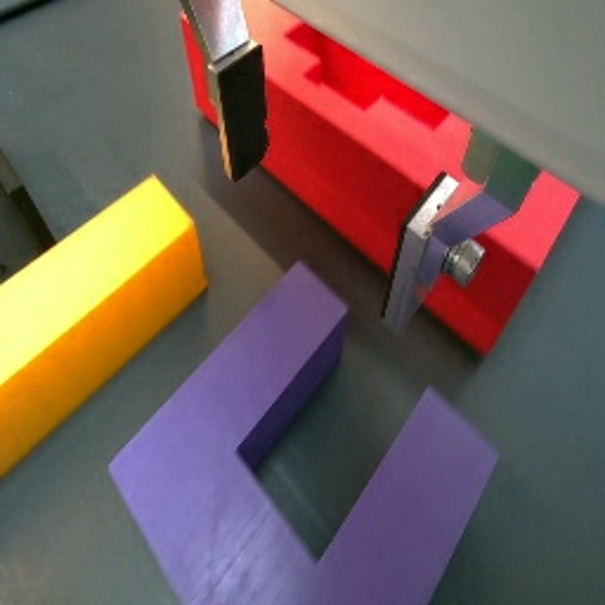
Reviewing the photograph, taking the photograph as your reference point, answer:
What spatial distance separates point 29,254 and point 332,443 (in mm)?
184

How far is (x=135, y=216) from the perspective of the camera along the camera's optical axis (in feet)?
0.576

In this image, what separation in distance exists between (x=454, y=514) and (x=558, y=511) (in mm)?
62

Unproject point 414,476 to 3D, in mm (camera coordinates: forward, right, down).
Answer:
(129, 42, 46)

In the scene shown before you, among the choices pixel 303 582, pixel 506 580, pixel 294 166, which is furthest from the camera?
pixel 294 166

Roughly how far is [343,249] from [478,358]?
8.3 centimetres

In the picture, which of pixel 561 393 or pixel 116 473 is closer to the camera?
pixel 116 473

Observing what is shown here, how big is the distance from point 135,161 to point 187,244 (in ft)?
0.355

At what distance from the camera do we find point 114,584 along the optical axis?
0.140 metres

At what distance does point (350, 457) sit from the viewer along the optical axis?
0.528 feet

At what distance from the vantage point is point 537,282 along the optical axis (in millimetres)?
203

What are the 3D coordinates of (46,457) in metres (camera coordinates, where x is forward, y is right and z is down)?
(0.162, -0.111, 0.052)

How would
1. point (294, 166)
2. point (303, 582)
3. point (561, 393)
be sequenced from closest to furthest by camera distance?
point (303, 582) → point (561, 393) → point (294, 166)

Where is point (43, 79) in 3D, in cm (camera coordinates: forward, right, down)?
(30.0, -20.7, -13.8)

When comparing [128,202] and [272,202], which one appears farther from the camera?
[272,202]

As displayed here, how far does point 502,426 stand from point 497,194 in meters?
0.115

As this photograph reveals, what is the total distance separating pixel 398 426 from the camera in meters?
0.167

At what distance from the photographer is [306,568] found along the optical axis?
0.116m

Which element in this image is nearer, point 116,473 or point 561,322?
point 116,473

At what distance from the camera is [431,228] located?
9.8 centimetres

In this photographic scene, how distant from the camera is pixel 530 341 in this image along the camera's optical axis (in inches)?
7.33

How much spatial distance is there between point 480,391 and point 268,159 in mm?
158

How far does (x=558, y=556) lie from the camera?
14.3cm
